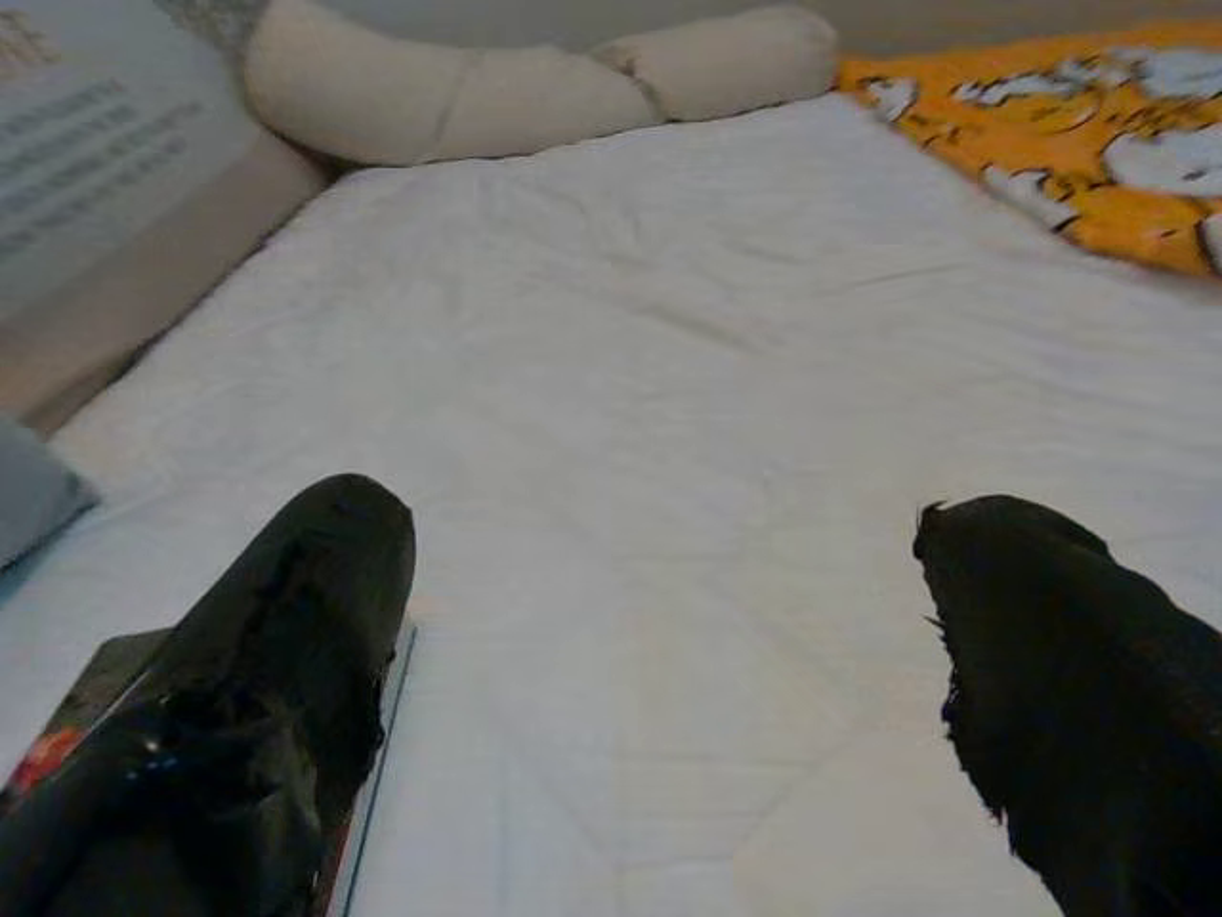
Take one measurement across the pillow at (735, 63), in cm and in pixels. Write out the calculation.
Actual span: about 26.9 cm
Edge pixels: (642, 84), (834, 42)
Span in the image = sqrt((834 - 642)^2 + (84 - 42)^2) = 197 px
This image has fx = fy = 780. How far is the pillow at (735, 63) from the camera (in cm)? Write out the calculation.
Depth = focal length * actual span / span in the image = 780 * 26.9 / 197 = 106.5 cm
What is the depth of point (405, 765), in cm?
29.8
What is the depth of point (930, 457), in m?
0.408
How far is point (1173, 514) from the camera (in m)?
0.350
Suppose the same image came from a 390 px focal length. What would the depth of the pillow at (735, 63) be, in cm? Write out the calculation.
Depth = focal length * actual span / span in the image = 390 * 26.9 / 197 = 53.3 cm
